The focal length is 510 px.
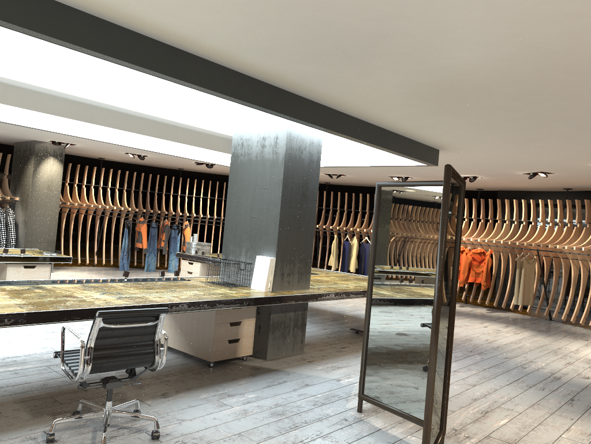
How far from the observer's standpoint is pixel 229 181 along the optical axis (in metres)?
6.15

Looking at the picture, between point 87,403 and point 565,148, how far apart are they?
6211mm

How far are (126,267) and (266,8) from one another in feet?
35.0

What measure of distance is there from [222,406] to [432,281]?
1906 millimetres

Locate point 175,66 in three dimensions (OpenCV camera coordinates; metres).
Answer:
(-0.94, -1.15, 4.02)

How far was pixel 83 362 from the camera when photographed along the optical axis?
3049 millimetres

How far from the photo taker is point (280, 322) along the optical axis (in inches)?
223

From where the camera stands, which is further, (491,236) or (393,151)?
(491,236)

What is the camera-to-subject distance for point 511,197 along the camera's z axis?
1218 cm

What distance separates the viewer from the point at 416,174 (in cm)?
1069

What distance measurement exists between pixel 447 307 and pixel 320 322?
487cm

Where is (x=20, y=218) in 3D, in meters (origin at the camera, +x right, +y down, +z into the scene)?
(-5.85, 0.12, 10.88)

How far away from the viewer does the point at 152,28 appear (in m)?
3.65

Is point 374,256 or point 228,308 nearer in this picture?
point 374,256

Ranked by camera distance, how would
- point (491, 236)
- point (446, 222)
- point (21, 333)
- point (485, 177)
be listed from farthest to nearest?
1. point (491, 236)
2. point (485, 177)
3. point (21, 333)
4. point (446, 222)

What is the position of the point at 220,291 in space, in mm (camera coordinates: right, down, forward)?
(-761, 792, 5213)

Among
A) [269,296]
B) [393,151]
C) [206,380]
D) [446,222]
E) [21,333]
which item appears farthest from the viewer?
[393,151]

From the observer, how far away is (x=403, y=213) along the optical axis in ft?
13.2

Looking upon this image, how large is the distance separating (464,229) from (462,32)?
31.9 feet

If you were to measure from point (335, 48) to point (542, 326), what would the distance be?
8139 millimetres

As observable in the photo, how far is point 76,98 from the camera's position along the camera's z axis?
6191mm

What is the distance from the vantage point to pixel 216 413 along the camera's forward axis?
3891mm

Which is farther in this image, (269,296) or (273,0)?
(269,296)
